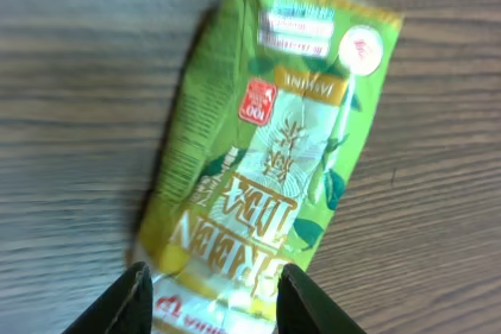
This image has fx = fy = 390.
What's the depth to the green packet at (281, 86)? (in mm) About 130 mm
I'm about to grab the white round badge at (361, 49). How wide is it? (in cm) About 1.4 cm
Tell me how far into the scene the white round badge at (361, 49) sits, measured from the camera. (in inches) About 4.8 in
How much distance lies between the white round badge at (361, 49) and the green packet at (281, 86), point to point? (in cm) About 2.8 cm
